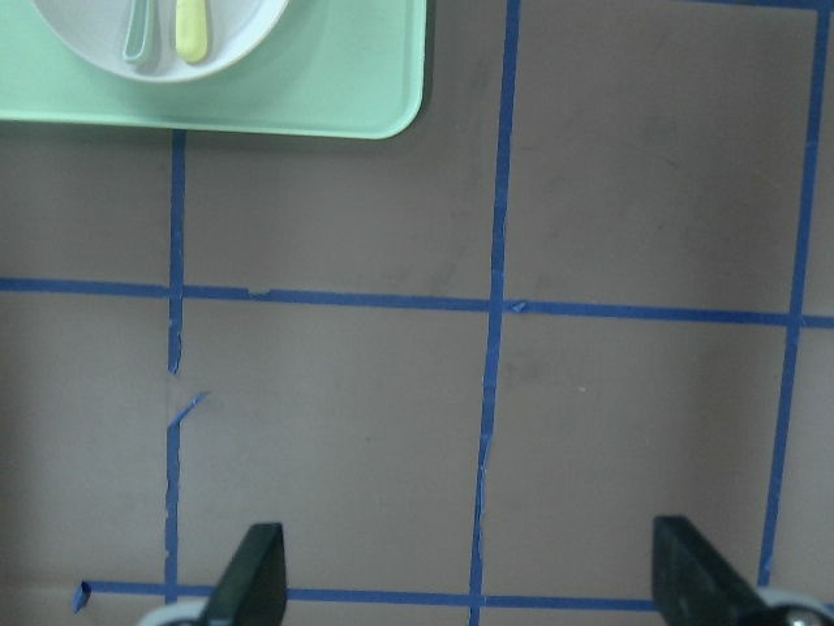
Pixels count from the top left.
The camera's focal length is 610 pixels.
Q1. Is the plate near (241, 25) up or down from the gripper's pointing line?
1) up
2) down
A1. 1)

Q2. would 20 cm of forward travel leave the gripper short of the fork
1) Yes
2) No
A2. 1)

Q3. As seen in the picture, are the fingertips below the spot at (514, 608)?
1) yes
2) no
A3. 2)

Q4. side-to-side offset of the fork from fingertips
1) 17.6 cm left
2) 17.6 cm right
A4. 1)

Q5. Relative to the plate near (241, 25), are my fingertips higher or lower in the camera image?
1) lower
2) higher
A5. 1)

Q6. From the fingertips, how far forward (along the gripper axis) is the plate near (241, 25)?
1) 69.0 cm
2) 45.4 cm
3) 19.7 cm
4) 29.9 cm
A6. 4)

